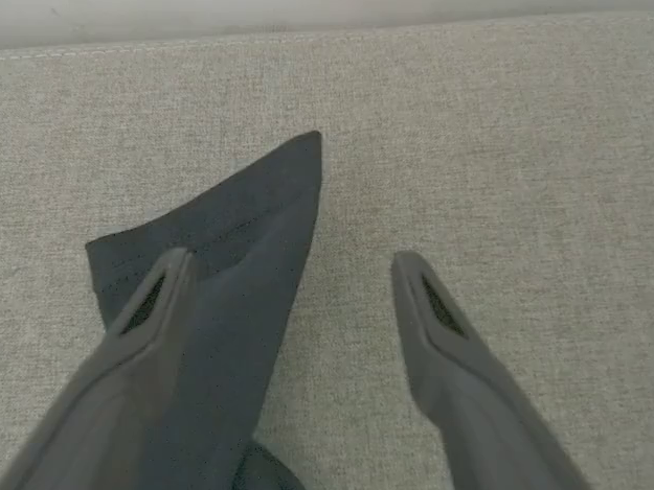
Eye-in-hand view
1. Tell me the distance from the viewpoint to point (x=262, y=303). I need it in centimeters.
18.2 centimeters
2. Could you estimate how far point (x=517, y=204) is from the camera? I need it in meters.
0.208 meters
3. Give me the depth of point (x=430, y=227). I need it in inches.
8.0 inches
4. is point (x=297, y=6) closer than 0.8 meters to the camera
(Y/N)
Y
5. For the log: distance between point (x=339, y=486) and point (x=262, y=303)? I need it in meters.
0.064 meters
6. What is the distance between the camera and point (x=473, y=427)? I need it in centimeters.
7.4 centimeters
